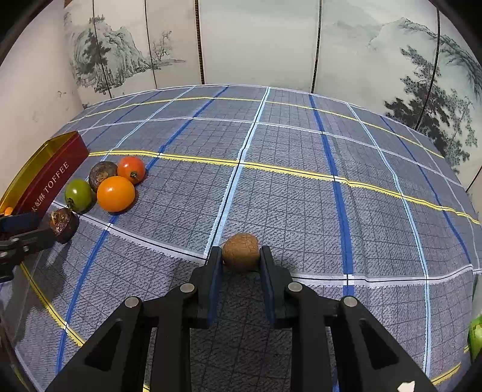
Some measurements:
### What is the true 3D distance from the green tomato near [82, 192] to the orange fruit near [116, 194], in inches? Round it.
2 in

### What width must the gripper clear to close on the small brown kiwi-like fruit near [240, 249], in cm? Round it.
2 cm

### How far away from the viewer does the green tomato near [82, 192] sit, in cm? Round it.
14 cm

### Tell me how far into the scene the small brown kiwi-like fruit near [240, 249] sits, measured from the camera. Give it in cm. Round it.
11 cm

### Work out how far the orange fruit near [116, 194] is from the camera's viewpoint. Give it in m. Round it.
0.14 m

